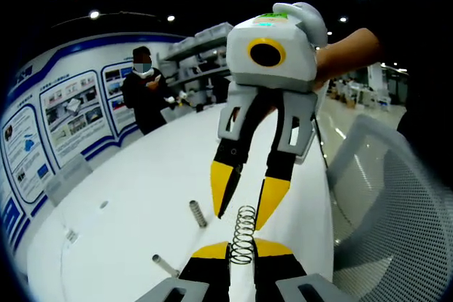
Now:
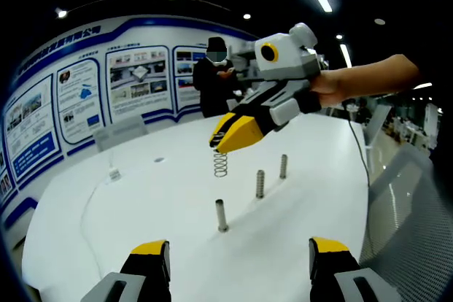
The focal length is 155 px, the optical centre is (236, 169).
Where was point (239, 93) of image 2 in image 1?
[172, 99]
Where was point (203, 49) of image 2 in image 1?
[130, 62]
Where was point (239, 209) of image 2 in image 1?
[186, 249]
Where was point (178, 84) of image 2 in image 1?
[112, 107]
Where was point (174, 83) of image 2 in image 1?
[108, 106]
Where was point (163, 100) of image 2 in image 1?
[102, 127]
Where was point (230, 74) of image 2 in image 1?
[158, 82]
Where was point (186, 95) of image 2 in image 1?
[122, 116]
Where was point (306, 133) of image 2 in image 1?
hidden
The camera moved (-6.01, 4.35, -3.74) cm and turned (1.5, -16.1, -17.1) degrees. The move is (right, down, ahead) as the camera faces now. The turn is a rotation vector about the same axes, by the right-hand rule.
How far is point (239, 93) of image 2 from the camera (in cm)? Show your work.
Same point in image 1: (172, 99)
Lens distortion: too large to triangulate
Depth by eye ≈ 152.7 cm
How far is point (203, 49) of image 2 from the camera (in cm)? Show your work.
Same point in image 1: (130, 62)
Lens distortion: too large to triangulate
Depth by eye ≈ 199.2 cm
